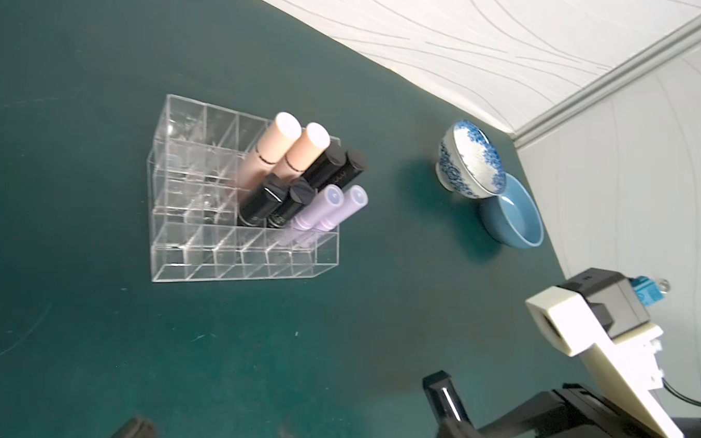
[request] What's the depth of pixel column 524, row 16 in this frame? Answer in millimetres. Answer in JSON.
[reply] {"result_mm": 597}
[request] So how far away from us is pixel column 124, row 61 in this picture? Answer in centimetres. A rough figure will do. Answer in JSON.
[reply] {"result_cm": 28}
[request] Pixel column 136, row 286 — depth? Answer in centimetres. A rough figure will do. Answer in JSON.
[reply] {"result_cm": 22}
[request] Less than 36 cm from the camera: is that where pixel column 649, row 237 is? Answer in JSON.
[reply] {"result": false}
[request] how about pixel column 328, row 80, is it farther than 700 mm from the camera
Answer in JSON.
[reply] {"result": false}
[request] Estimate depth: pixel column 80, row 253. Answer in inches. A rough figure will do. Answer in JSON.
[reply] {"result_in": 8}
